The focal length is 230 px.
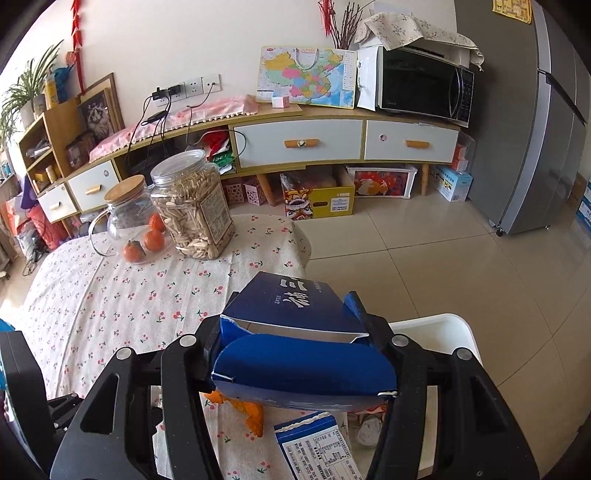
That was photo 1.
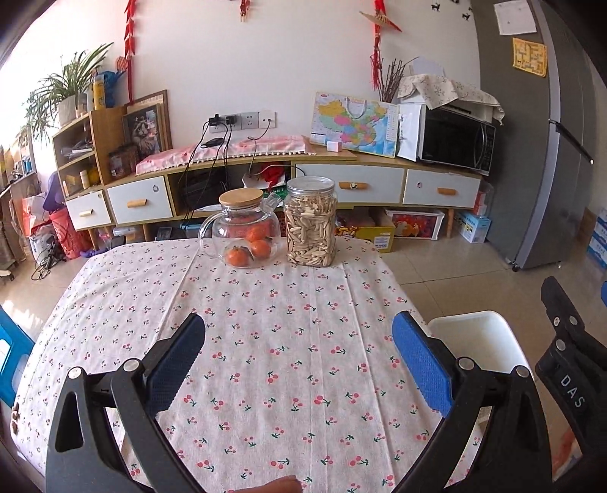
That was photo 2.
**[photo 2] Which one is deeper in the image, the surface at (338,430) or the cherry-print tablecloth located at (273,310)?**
The cherry-print tablecloth located at (273,310).

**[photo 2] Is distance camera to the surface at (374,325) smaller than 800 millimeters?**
Yep.

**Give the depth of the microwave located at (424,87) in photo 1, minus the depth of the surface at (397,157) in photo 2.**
-389 millimeters.

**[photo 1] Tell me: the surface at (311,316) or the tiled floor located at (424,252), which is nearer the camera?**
The surface at (311,316).

